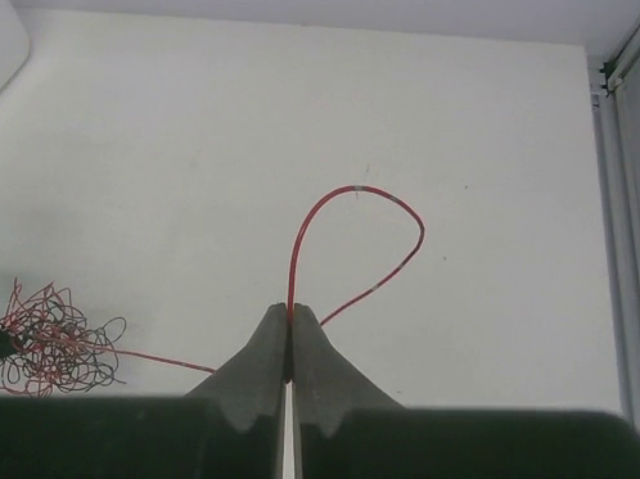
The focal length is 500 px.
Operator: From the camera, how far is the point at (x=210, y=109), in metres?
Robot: 0.695
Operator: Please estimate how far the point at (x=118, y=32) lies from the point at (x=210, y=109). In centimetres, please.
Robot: 22.5
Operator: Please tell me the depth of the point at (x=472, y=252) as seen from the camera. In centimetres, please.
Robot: 59.0
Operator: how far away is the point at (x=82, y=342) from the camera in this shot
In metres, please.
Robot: 0.525
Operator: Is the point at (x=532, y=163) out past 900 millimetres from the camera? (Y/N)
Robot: N
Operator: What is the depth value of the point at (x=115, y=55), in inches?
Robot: 29.5
